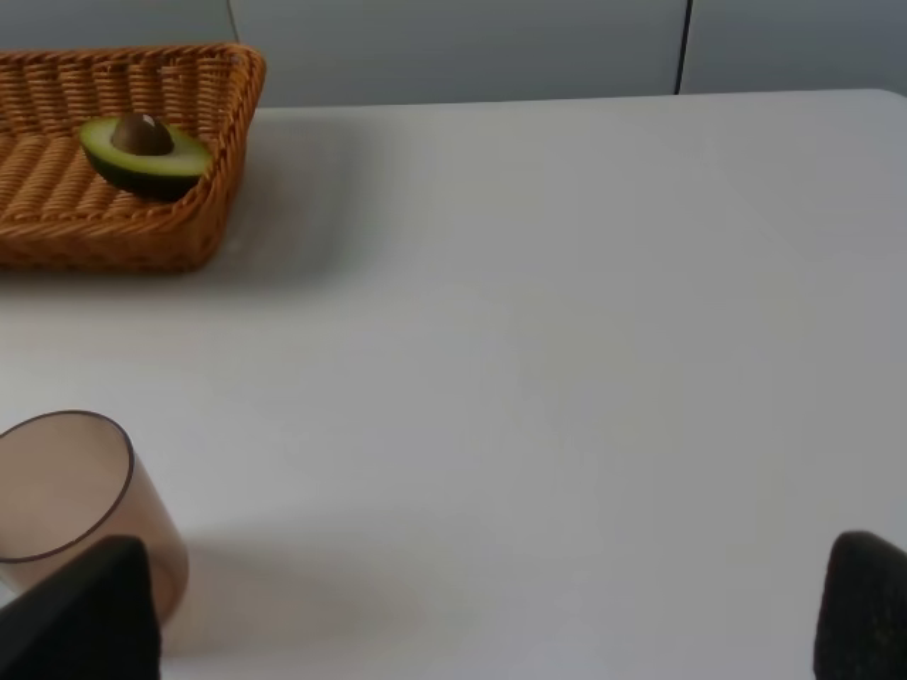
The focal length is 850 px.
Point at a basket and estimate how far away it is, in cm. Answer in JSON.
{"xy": [64, 218], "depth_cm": 48.7}
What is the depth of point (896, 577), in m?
0.10
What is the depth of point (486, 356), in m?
0.49
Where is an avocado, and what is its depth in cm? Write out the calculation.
Pixel: (146, 156)
Endpoints: (123, 188), (157, 121)
Apparent size = sqrt((157 - 123)^2 + (188 - 121)^2) = 75 px
True size: about 4.8 cm
Distance = focal length * true size / apparent size = 850 * 4.8 / 75 = 54.4 cm
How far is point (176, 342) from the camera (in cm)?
50.6
